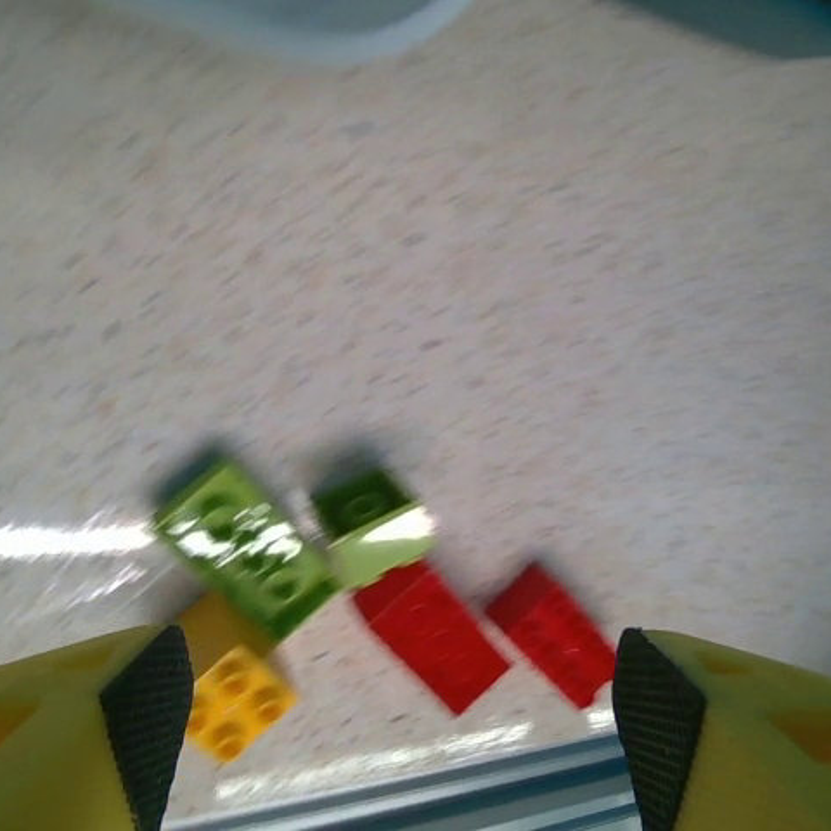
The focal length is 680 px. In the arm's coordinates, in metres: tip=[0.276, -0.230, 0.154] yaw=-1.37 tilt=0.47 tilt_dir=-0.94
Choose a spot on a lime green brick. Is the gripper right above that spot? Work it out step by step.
Lime green brick: pixel (225, 528)
Where the gripper would land: (222, 408)
Offset right in the image ~ -0.003 m
Offset up in the image ~ -0.038 m
Image right, in the arm's axes = (cos(yaw), sin(yaw)) = (cos(-1.37), sin(-1.37)) = (0.199, -0.980)
Image up, in the arm's axes = (-sin(yaw), cos(yaw)) = (0.980, 0.199)
Move = offset right * image right + offset up * image up = -0.003 * (0.199, -0.980) + (-0.038) * (0.980, 0.199) = (-0.038, -0.005) m
Target = tip + move = (0.276, -0.230) + (-0.038, -0.005) = (0.238, -0.235) m
Length of the move = sqrt((-0.038)**2 + (-0.005)**2) = 0.038 m
Lined up (within 0.02 m)? 0.038 >= 0.02, so no
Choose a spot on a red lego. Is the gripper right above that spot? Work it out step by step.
Red lego: pixel (411, 606)
Where the gripper would land: (222, 408)
Offset right in the image ~ 0.057 m
Offset up in the image ~ -0.074 m
Image right, in the arm's axes = (cos(yaw), sin(yaw)) = (cos(-1.37), sin(-1.37)) = (0.199, -0.980)
Image up, in the arm's axes = (-sin(yaw), cos(yaw)) = (0.980, 0.199)
Move = offset right * image right + offset up * image up = 0.057 * (0.199, -0.980) + (-0.074) * (0.980, 0.199) = (-0.061, -0.071) m
Target = tip + move = (0.276, -0.230) + (-0.061, -0.071) = (0.215, -0.301) m
Length of the move = sqrt((-0.061)**2 + (-0.071)**2) = 0.094 m
Lined up (within 0.02 m)? 0.094 >= 0.02, so no
